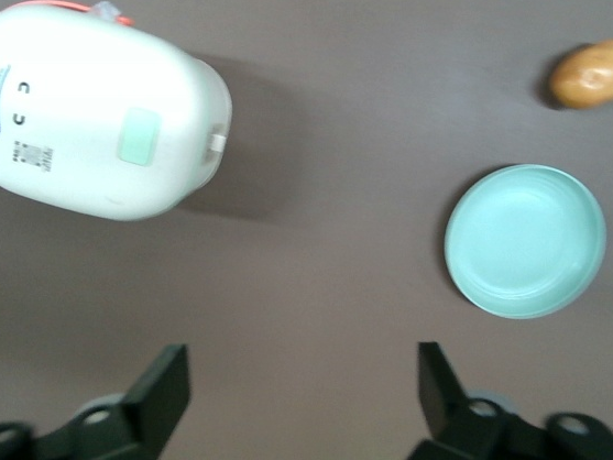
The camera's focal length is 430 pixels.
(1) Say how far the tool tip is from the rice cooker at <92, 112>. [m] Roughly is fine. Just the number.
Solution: 0.28
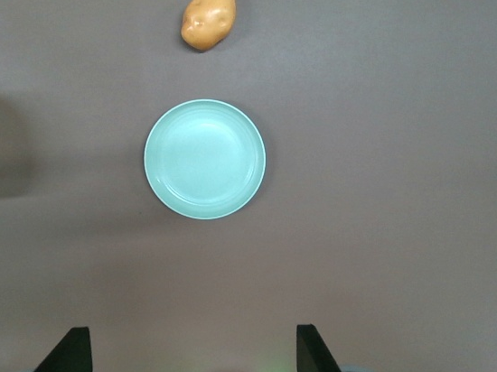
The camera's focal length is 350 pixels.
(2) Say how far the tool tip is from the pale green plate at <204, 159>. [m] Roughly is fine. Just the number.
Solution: 0.44
